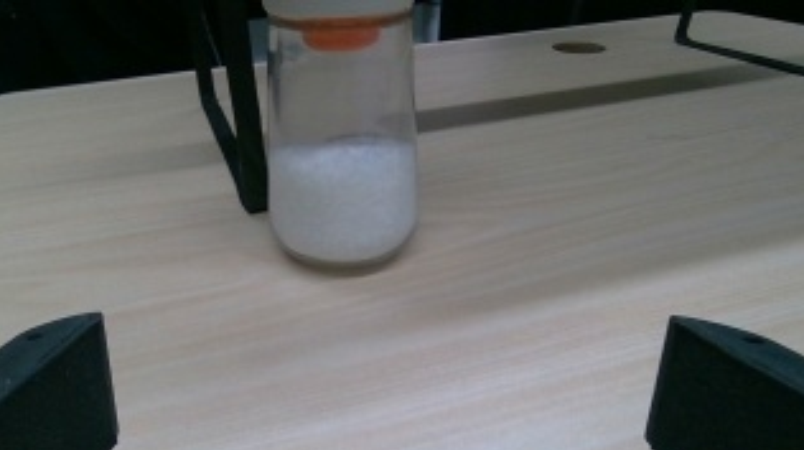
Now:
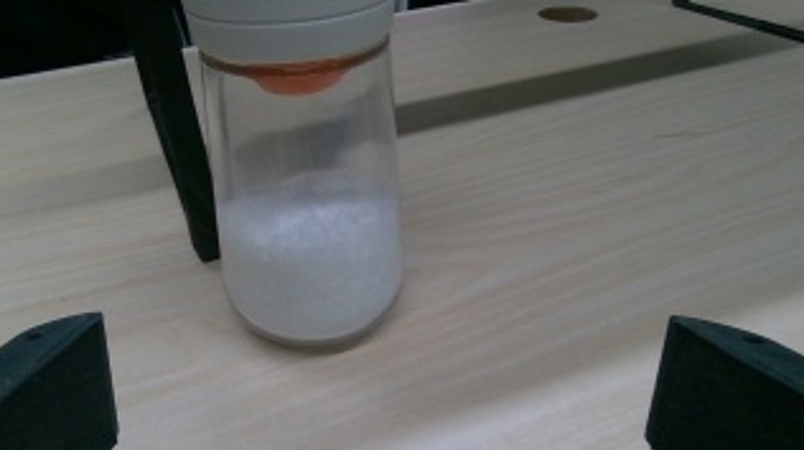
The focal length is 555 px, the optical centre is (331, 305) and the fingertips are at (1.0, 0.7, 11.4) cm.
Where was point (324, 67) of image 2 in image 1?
[361, 23]
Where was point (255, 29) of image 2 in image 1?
out of view
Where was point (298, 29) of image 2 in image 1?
out of view
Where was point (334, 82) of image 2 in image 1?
[369, 42]
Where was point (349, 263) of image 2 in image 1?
[374, 190]
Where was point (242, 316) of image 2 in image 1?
[283, 244]
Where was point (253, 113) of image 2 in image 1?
[300, 67]
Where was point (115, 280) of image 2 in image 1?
[176, 224]
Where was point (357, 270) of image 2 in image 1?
[380, 198]
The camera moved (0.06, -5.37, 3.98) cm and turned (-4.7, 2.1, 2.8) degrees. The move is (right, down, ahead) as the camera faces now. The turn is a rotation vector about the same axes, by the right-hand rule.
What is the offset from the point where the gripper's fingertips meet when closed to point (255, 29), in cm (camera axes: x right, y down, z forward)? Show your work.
Match in image 1: out of view, so can't triangulate
Depth by eye ≈ 15.8 cm
Right of the camera = (x − centre x) × depth ÷ focal length = (255 − 331) × 15.8 ÷ 555 = -2.2 cm
Down from the camera = (y − centre y) × depth ÷ focal length = (29 − 305) × 15.8 ÷ 555 = -7.9 cm
From the fingertips = (right, down, depth) − fingertips = (-2.2, -7.9, 15.8) − (1.0, 0.7, 11.4) = (-3.2, -8.6, 4.4) cm
Between the fingers? no
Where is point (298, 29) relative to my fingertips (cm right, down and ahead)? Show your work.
Match in image 1: out of view, so can't triangulate
Depth by eye ≈ 15.8 cm
Right of the camera = (x − centre x) × depth ÷ focal length = (298 − 331) × 15.8 ÷ 555 = -0.9 cm
Down from the camera = (y − centre y) × depth ÷ focal length = (29 − 305) × 15.8 ÷ 555 = -7.9 cm
From the fingertips = (right, down, depth) − fingertips = (-0.9, -7.9, 15.8) − (1.0, 0.7, 11.4) = (-1.9, -8.6, 4.4) cm
Between the fingers? no
